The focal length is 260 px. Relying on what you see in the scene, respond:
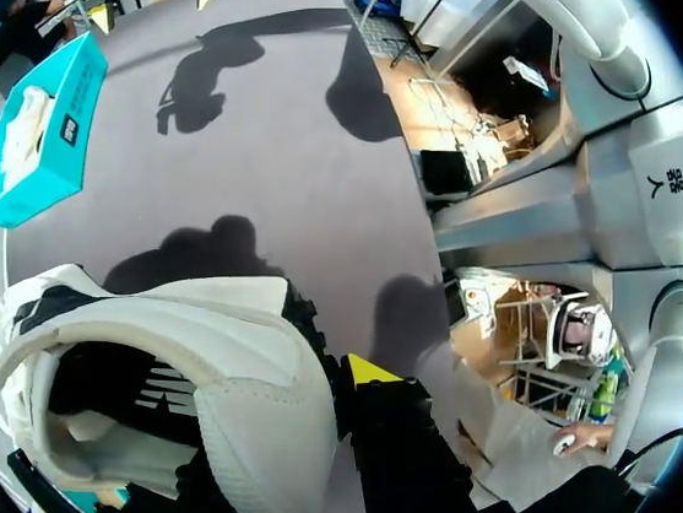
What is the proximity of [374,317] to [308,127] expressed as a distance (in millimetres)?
349

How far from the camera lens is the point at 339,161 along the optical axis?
0.427m

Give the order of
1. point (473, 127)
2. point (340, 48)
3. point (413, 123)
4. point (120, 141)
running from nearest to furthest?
point (120, 141) < point (340, 48) < point (413, 123) < point (473, 127)

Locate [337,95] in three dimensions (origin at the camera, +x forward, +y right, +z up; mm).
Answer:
(440, -3, 317)

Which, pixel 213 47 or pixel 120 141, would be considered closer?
pixel 120 141

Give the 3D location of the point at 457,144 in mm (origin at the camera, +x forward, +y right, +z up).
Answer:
(1496, 788, 744)

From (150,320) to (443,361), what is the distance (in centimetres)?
50.8

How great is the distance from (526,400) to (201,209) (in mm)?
2409

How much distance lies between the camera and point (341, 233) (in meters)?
0.417

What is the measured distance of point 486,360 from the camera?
1424mm

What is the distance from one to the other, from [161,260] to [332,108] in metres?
0.404

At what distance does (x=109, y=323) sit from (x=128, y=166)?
1.445 ft

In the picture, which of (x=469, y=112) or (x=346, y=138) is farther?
(x=469, y=112)

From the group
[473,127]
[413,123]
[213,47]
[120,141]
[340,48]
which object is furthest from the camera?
[473,127]

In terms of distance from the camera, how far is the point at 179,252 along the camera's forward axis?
344 mm

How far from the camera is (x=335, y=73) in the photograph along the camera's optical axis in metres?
0.444

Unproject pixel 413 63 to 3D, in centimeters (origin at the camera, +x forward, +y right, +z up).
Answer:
(148.3, 56.4, 142.9)

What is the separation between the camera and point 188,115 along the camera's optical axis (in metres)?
0.358

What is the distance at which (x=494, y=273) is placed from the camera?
0.746m

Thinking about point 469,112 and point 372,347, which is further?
point 469,112

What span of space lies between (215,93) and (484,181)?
0.787 m

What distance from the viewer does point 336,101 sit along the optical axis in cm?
43.8

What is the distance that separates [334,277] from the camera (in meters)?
0.408
